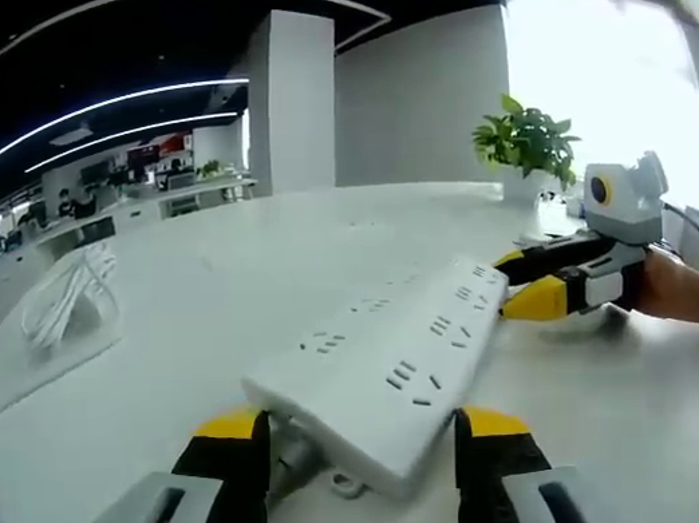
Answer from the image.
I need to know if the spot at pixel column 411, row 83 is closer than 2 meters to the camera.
no
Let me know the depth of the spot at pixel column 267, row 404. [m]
0.1
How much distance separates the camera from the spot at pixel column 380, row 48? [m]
2.7
